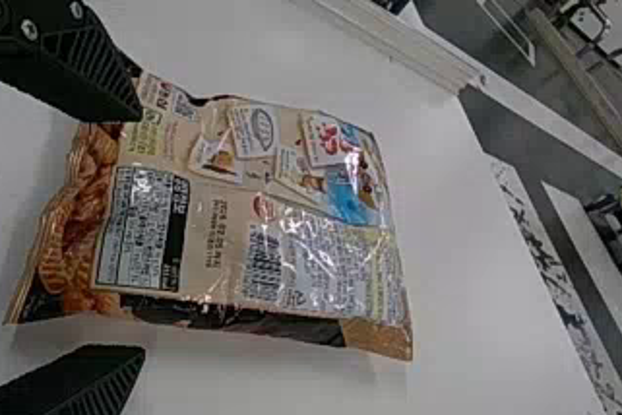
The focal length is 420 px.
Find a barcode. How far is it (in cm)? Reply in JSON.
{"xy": [262, 278], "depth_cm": 20.9}
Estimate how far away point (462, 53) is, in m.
3.645
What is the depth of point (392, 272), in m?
0.253
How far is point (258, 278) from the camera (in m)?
0.208
